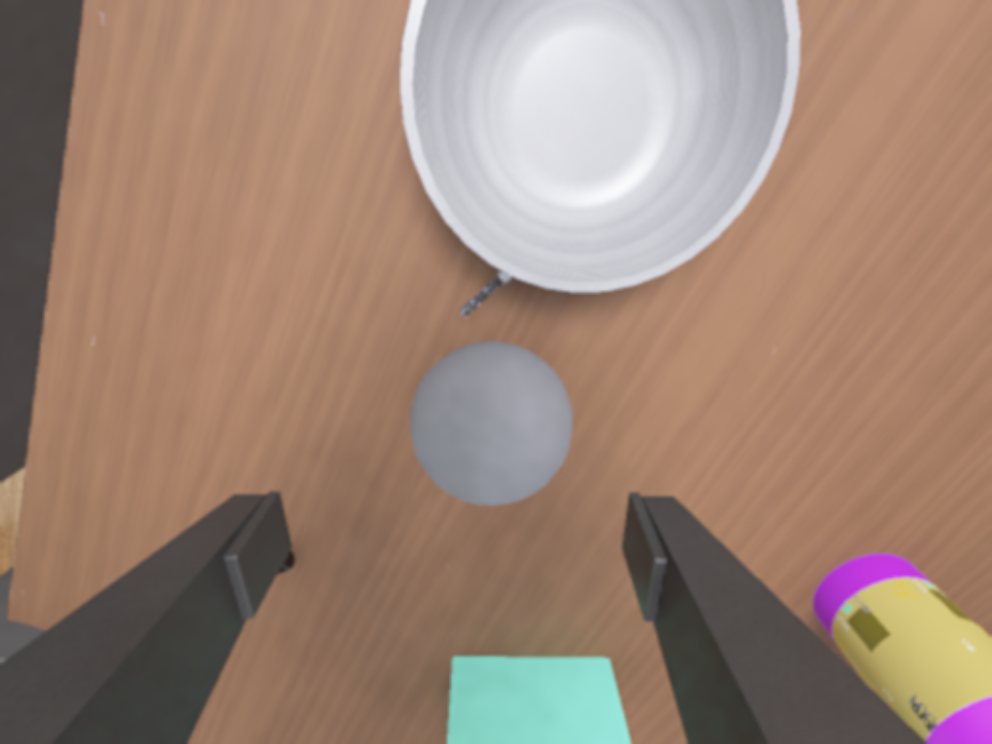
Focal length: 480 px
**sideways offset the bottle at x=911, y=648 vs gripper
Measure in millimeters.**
right 178 mm

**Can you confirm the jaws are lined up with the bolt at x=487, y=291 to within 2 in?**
yep

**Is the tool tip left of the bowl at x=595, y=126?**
yep

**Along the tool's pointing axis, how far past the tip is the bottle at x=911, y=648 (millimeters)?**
51 mm

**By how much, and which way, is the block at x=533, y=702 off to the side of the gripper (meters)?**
right 0.027 m

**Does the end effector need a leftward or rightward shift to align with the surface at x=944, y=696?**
right

